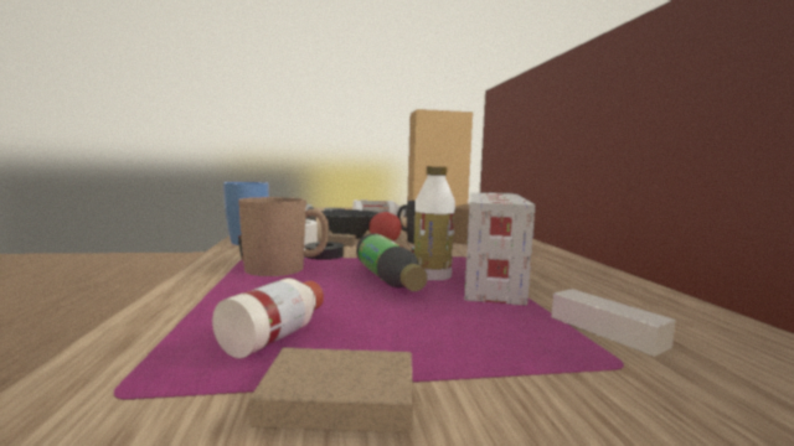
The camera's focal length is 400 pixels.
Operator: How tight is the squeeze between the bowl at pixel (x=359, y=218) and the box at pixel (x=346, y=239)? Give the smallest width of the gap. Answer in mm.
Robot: 29 mm.
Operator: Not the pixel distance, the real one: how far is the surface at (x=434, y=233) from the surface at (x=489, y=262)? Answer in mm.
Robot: 107 mm.
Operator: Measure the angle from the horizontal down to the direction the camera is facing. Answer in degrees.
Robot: 8°.
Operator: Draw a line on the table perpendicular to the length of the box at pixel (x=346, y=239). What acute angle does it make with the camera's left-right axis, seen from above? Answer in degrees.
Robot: 76°.
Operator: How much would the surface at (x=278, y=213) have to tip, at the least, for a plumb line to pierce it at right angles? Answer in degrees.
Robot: 88°.
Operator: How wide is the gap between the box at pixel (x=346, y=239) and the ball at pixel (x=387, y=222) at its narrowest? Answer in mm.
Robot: 33 mm.
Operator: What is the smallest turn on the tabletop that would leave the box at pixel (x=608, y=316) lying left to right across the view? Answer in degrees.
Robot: 57°.
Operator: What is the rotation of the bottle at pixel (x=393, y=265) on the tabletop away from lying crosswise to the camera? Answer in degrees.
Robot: 69°.
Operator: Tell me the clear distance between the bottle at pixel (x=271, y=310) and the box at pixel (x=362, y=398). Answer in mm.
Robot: 26 mm.
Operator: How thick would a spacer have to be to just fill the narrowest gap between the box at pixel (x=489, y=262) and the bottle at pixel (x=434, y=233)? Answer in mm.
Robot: 21 mm.
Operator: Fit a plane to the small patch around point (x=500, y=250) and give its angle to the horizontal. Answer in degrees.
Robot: 90°.
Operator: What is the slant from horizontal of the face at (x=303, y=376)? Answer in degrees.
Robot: 0°.
